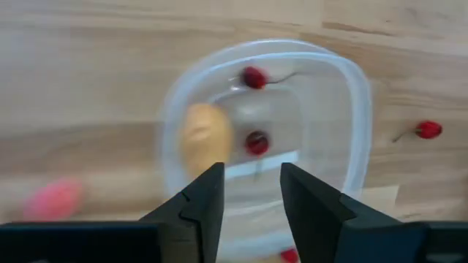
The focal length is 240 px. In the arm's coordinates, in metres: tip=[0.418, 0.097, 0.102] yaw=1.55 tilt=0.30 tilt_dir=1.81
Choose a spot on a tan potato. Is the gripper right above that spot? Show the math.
Tan potato: at (207, 130)
Going straight down, the gripper lands at: (221, 134)
Error right in the image ~ -0.011 m
Error up in the image ~ 0.004 m
Image right, in the arm's axes = (cos(yaw), sin(yaw)) = (cos(1.55), sin(1.55)) = (0.021, 1.000)
Image up, in the arm's axes = (-sin(yaw), cos(yaw)) = (-1.000, 0.021)
Move = error right * image right + error up * image up = -0.011 * (0.021, 1.000) + 0.004 * (-1.000, 0.021) = (-0.004, -0.011) m
Goal = tip + move = (0.418, 0.097) + (-0.004, -0.011) = (0.414, 0.086) m
Length of the move = sqrt((-0.004)**2 + (-0.011)**2) = 0.012 m
Lined up (within 0.02 m)? 0.012 < 0.02, so yes
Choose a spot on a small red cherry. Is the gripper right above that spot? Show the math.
Small red cherry: at (252, 75)
Going straight down, the gripper lands at: (221, 134)
Error right in the image ~ 0.037 m
Error up in the image ~ 0.041 m
Image right, in the arm's axes = (cos(yaw), sin(yaw)) = (cos(1.55), sin(1.55)) = (0.021, 1.000)
Image up, in the arm's axes = (-sin(yaw), cos(yaw)) = (-1.000, 0.021)
Move = error right * image right + error up * image up = 0.037 * (0.021, 1.000) + 0.041 * (-1.000, 0.021) = (-0.040, 0.038) m
Goal = tip + move = (0.418, 0.097) + (-0.040, 0.038) = (0.378, 0.135) m
Length of the move = sqrt((-0.040)**2 + 0.038**2) = 0.055 m
Lined up (within 0.02 m)? 0.055 >= 0.02, so no
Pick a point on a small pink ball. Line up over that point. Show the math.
Small pink ball: at (53, 204)
Going straight down, the gripper lands at: (221, 134)
Error right in the image ~ -0.136 m
Error up in the image ~ -0.062 m
Image right, in the arm's axes = (cos(yaw), sin(yaw)) = (cos(1.55), sin(1.55)) = (0.021, 1.000)
Image up, in the arm's axes = (-sin(yaw), cos(yaw)) = (-1.000, 0.021)
Move = error right * image right + error up * image up = -0.136 * (0.021, 1.000) + (-0.062) * (-1.000, 0.021) = (0.059, -0.137) m
Goal = tip + move = (0.418, 0.097) + (0.059, -0.137) = (0.477, -0.040) m
Length of the move = sqrt(0.059**2 + (-0.137)**2) = 0.149 m
Lined up to begin with (within 0.02 m)? 0.149 >= 0.02, so no
